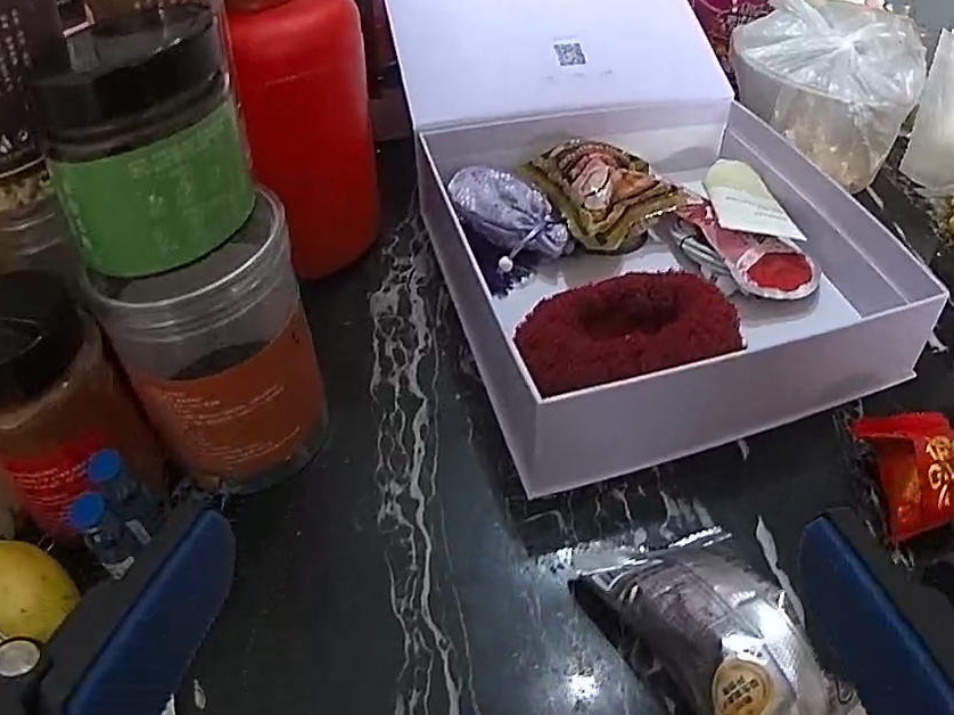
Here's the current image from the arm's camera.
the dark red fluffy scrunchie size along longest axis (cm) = 10
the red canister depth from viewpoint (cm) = 31
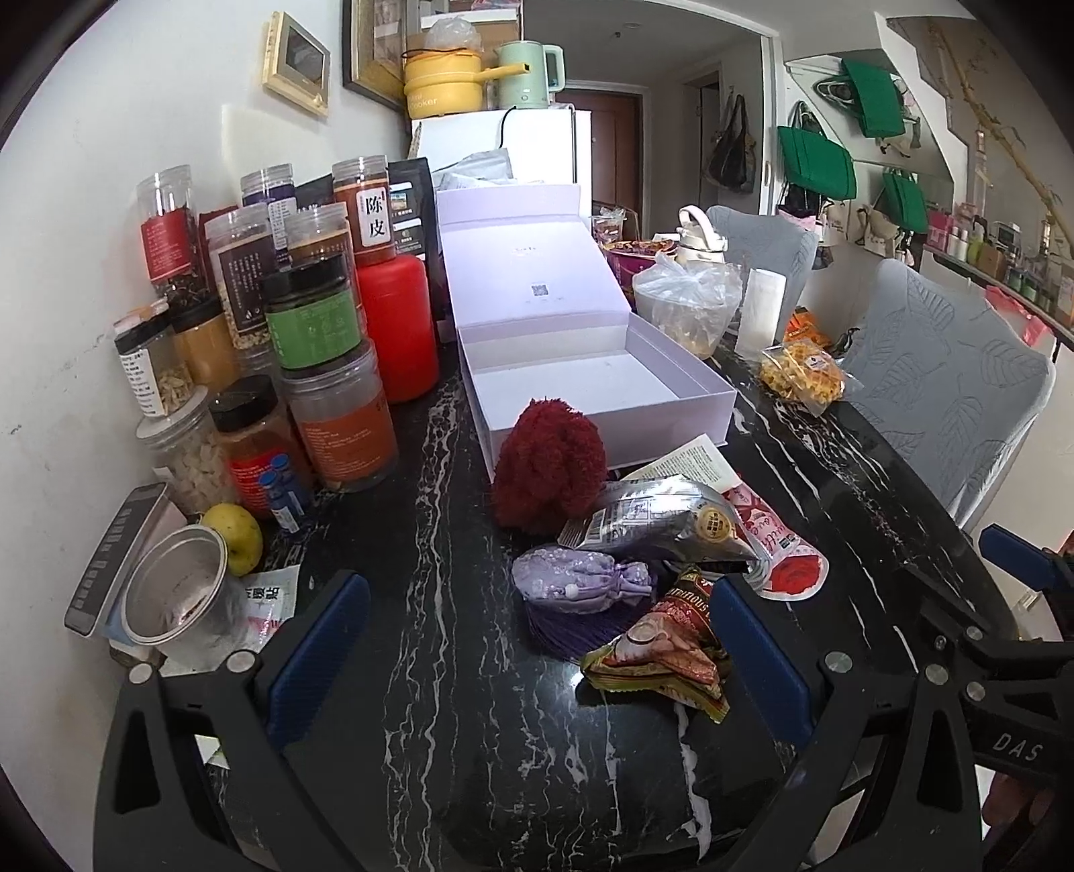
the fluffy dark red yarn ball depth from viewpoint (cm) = 22
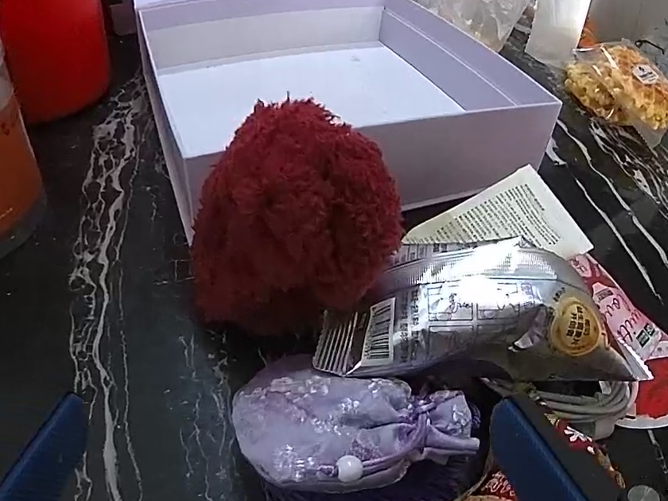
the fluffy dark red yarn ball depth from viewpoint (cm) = 13
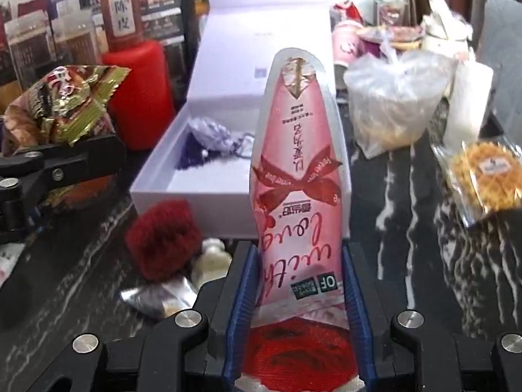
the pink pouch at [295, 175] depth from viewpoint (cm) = 14
